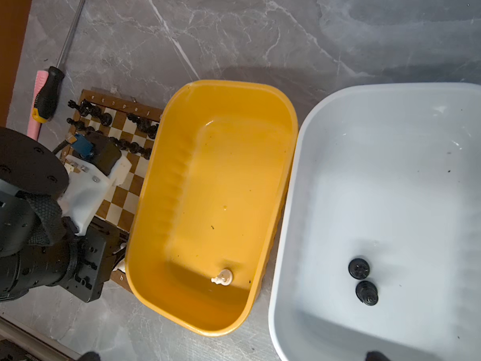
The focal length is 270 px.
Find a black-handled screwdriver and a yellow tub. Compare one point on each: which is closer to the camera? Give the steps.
Black-handled screwdriver: pixel (47, 99), depth ≈ 49.1 cm
Yellow tub: pixel (214, 187), depth ≈ 35.1 cm
Compare the depths: 35.1 < 49.1
Closer: yellow tub
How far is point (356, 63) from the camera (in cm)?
30.2
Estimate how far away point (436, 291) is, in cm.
24.8
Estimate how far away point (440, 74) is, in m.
0.269
